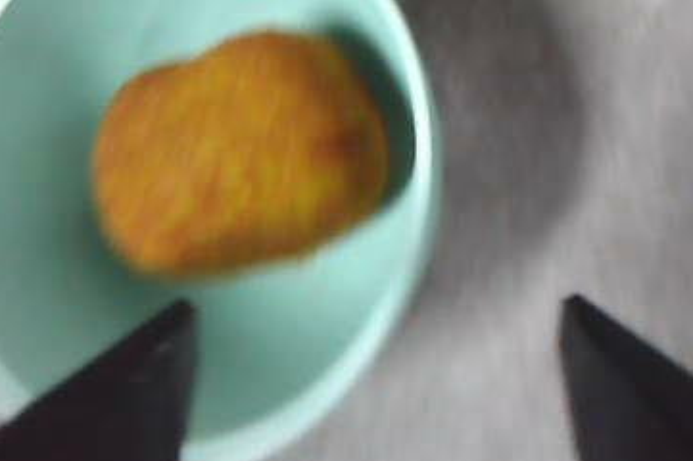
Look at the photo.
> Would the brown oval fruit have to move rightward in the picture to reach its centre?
Yes
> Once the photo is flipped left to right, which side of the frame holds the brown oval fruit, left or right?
Right
